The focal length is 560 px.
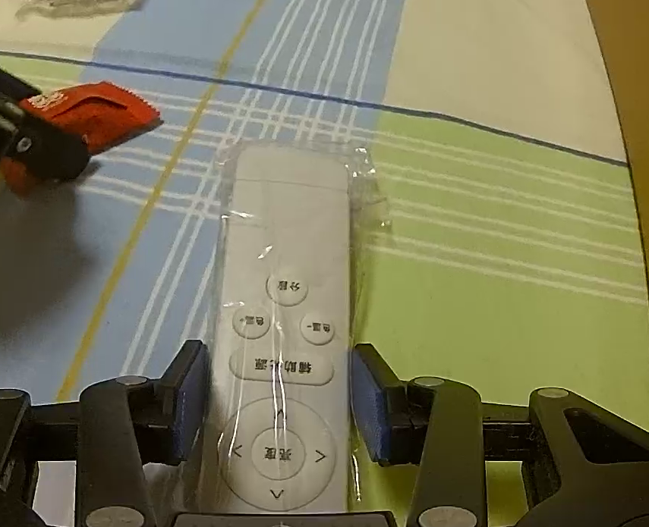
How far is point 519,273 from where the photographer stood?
0.646 ft

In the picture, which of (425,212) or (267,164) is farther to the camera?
(425,212)

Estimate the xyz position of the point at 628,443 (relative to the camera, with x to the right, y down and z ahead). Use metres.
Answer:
(0.045, 0.027, 0.072)

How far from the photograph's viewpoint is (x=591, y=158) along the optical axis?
233 millimetres

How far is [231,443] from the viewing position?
0.413 feet

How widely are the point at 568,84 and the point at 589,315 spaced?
0.438 feet

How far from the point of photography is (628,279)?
0.651 ft

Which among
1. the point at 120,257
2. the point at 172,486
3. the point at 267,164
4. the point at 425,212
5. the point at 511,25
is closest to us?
the point at 172,486

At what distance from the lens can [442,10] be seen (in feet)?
0.940

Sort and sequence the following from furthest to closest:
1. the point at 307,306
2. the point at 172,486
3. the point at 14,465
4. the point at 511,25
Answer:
the point at 511,25 > the point at 307,306 > the point at 172,486 > the point at 14,465

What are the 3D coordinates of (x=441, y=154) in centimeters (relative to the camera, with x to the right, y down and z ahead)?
(4.8, -4.4, 22.6)

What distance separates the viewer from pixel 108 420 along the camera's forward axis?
0.082 meters

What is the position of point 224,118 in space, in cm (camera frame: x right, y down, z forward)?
(-4.2, -6.0, 22.9)

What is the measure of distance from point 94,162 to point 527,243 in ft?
0.564

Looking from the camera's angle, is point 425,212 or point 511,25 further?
point 511,25

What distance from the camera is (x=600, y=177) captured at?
0.227 m

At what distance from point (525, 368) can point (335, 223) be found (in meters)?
0.080

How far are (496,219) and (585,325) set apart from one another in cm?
5.3

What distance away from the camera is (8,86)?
0.199 meters

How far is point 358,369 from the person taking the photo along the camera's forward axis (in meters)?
0.126

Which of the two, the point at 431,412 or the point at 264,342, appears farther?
the point at 264,342

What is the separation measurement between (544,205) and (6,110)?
0.649ft

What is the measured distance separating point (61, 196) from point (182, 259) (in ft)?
0.193
